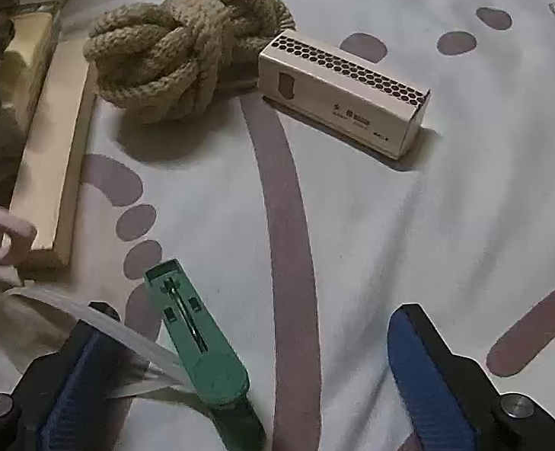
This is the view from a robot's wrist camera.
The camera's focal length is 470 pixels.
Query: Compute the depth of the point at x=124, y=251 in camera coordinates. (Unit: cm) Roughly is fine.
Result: 13 centimeters.
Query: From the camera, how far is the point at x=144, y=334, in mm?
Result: 115 millimeters.
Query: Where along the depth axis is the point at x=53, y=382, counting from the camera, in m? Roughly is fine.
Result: 0.08 meters.
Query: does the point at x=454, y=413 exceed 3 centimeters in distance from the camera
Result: Yes.
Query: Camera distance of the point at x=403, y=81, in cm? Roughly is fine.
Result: 14 centimeters.
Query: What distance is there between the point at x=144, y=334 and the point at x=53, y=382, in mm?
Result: 36 millimeters.
